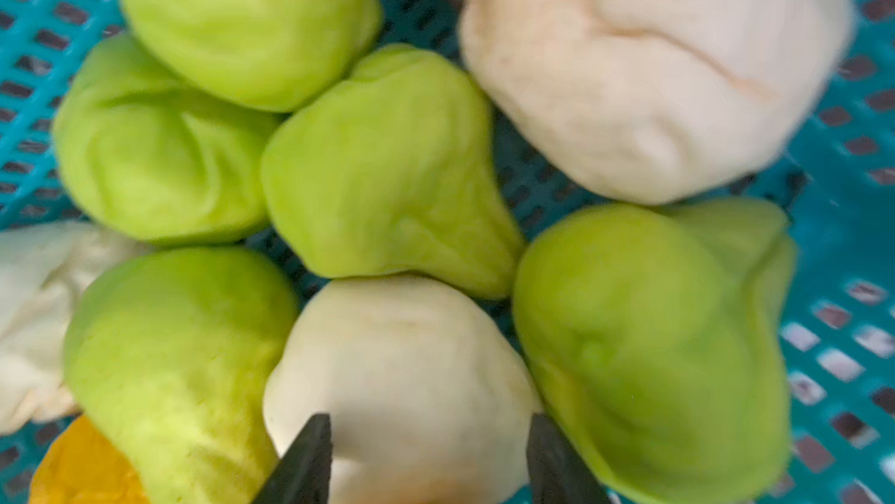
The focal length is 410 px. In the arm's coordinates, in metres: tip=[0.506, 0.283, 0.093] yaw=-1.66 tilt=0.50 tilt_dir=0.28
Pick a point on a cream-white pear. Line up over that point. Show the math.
Cream-white pear: at (397, 378)
Spot straight below the gripper: (430, 435)
Offset right in the picture ≈ -0.007 m
Offset up in the picture ≈ 0.013 m
Picture right, in the arm's axes = (cos(yaw), sin(yaw)) = (cos(-1.66), sin(-1.66)) = (-0.089, -0.996)
Picture up, in the arm's axes = (-sin(yaw), cos(yaw)) = (0.996, -0.089)
Move = offset right × picture right + offset up × picture up = -0.007 × (-0.089, -0.996) + 0.013 × (0.996, -0.089) = (0.014, 0.006) m
Target = tip + move = (0.506, 0.283) + (0.014, 0.006) = (0.520, 0.289) m
Distance to move = √(0.014² + 0.006²) = 0.015 m
Lined up before moving (within 0.02 m)? 0.015 < 0.02, so yes
